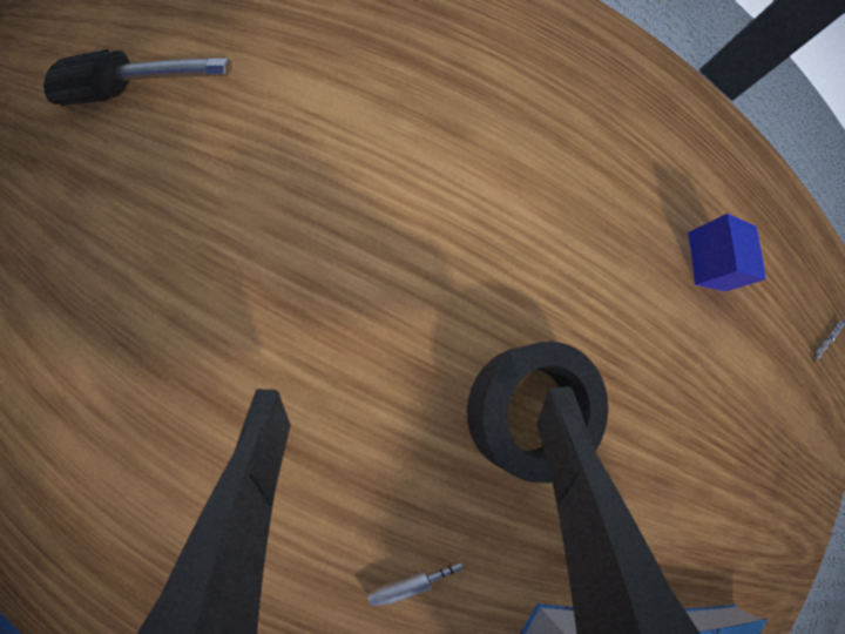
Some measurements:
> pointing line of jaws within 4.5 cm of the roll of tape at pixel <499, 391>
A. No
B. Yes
B.
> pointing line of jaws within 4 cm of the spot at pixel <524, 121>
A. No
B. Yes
A.
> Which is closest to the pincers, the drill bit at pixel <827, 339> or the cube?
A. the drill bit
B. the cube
B.
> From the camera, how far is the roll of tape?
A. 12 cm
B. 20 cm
A.
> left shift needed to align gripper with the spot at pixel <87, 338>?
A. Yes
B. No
A.
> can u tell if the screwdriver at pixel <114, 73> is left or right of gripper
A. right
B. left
B.
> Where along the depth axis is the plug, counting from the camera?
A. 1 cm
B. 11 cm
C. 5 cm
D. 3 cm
B.
